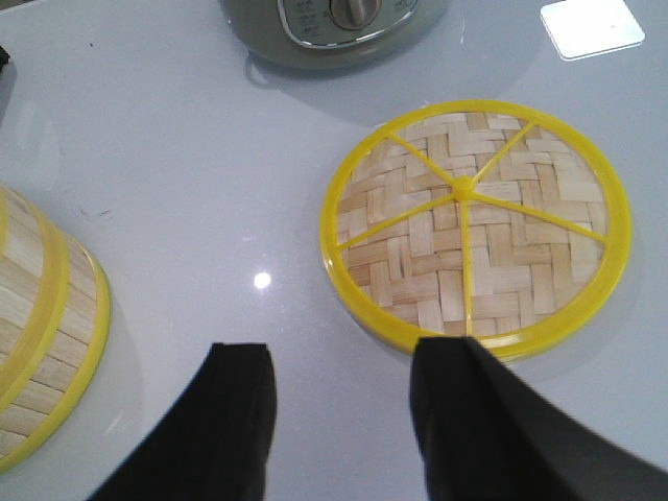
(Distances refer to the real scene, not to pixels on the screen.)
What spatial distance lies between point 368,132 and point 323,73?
0.317ft

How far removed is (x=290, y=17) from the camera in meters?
0.44

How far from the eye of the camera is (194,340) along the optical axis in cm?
39.5

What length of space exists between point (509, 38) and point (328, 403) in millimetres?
375

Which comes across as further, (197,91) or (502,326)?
(197,91)

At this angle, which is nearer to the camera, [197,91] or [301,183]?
[301,183]

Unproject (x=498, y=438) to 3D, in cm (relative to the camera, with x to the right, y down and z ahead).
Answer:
(2.5, 3.0, 7.8)

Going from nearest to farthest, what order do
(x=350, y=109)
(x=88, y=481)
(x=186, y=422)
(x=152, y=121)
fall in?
(x=186, y=422), (x=88, y=481), (x=350, y=109), (x=152, y=121)

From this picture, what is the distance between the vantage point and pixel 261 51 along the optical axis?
49.7cm

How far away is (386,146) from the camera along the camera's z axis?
0.42 meters

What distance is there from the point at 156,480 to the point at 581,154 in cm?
39.0

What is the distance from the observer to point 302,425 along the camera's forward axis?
0.35m

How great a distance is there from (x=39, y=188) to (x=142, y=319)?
0.21 meters

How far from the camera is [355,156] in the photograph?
0.43 meters

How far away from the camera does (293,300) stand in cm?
39.6

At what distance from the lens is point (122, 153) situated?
519 mm

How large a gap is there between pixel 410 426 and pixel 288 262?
15.6 centimetres

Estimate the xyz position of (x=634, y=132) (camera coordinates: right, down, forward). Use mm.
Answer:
(241, -85, 412)

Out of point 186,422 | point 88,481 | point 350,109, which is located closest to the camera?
point 186,422

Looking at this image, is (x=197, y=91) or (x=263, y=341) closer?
(x=263, y=341)

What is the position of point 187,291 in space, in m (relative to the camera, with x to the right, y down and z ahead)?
(-0.117, 0.043, 0.419)

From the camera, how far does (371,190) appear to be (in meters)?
0.40

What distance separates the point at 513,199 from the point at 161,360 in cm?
28.4
